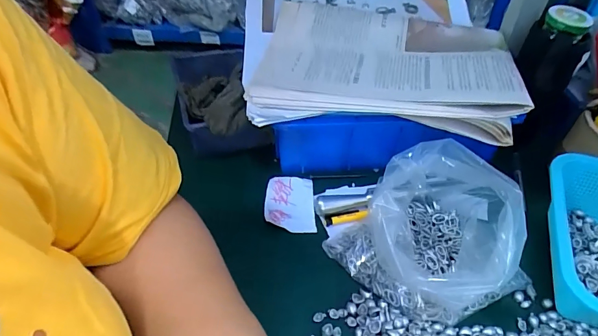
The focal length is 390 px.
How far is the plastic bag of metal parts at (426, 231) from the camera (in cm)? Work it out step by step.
Edges: (386, 166), (530, 283)
Real span ~ 17.6 cm
Span in the image = sqrt((530 - 386)**2 + (283 - 166)**2) = 186 px
Depth = focal length * real span / span in the image = 390 * 17.6 / 186 = 36.9 cm
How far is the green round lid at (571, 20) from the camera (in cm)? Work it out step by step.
Edges: (545, 15), (593, 24)
Real span ~ 5.4 cm
Span in the image = sqrt((593 - 545)**2 + (24 - 15)**2) = 49 px
Depth = focal length * real span / span in the image = 390 * 5.4 / 49 = 43.0 cm
